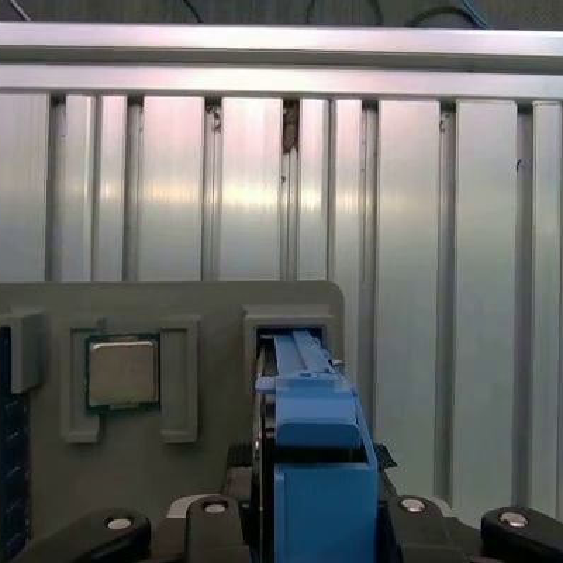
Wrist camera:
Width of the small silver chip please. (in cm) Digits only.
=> 3.1
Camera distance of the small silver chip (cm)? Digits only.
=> 26.5
